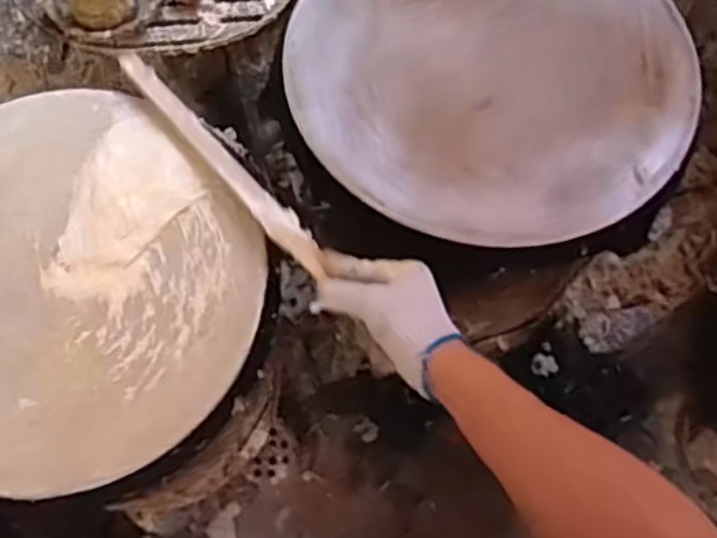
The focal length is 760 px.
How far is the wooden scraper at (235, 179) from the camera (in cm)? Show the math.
Endpoints: (116, 56), (328, 273)
True size ≈ 28.5 cm
Size in the image = sqrt((328 - 116)^2 + (273 - 56)^2) = 303 px
Depth = focal length * true size / size in the image = 760 * 28.5 / 303 = 71.5 cm
